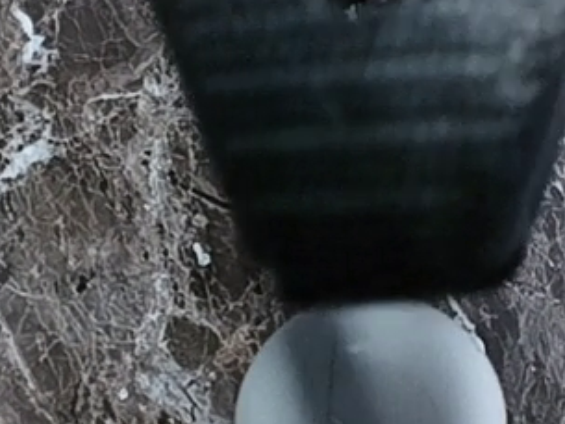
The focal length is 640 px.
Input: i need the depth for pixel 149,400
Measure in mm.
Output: Approx. 179 mm.
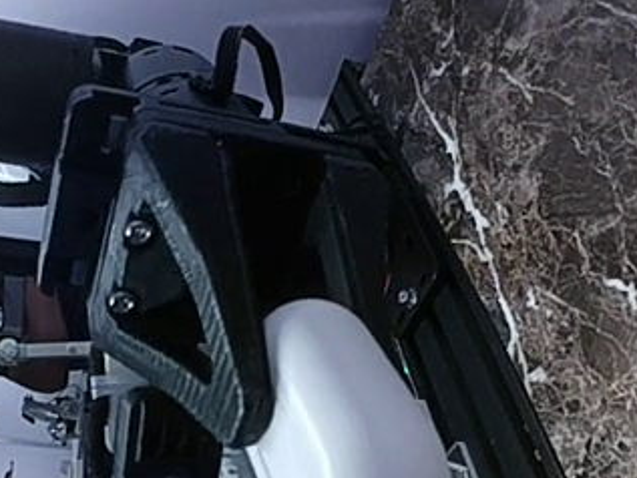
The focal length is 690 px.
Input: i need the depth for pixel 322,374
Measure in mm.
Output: Approx. 123 mm.
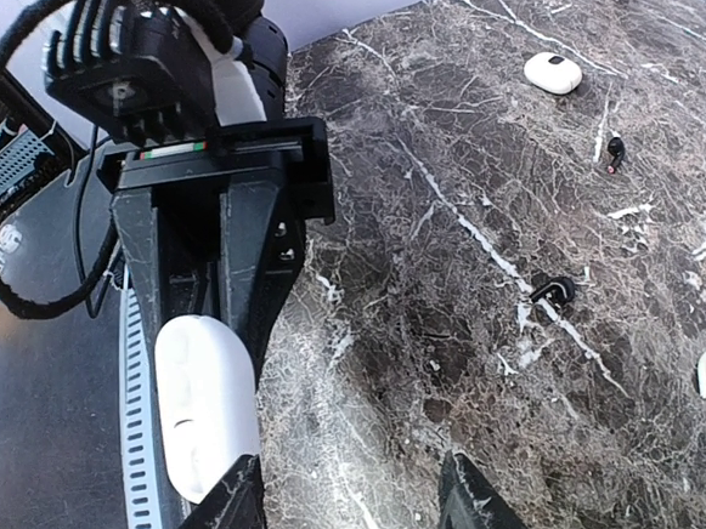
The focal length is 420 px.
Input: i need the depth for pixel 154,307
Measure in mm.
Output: Approx. 136 mm.
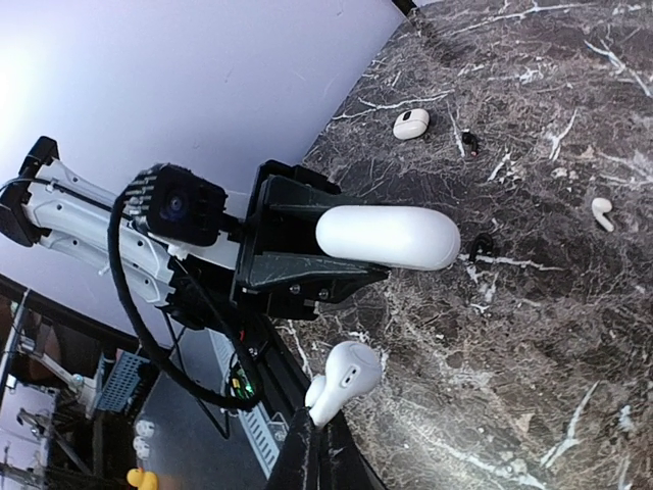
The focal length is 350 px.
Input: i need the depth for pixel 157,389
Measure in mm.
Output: Approx. 708 mm.
